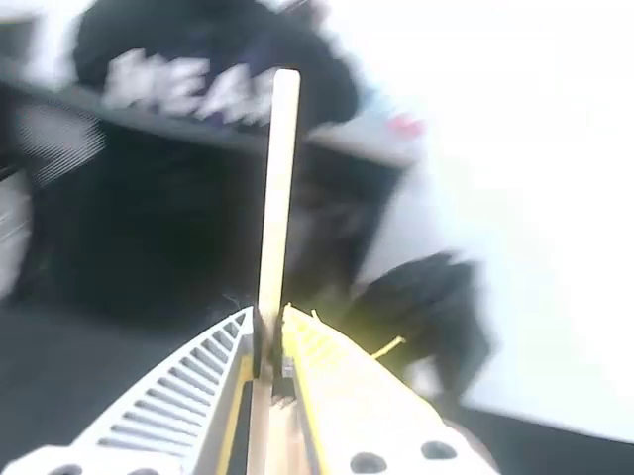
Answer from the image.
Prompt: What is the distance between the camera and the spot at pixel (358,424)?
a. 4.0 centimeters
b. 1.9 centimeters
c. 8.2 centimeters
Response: c.

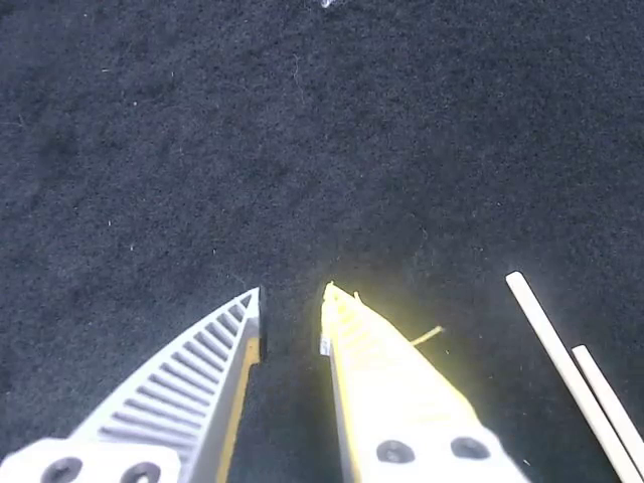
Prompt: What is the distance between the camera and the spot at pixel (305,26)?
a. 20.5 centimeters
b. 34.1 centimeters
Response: a.

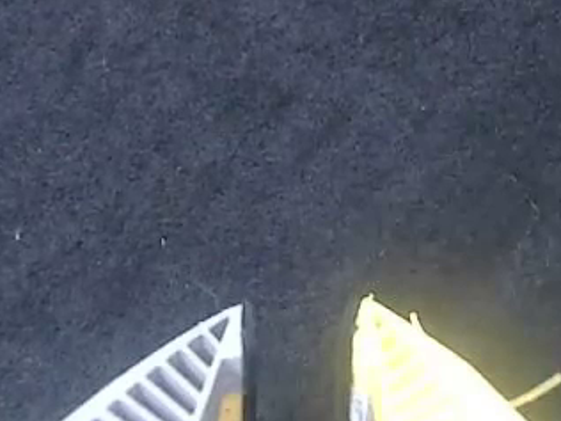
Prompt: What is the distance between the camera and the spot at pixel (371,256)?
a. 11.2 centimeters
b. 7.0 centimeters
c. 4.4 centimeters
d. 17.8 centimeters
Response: d.

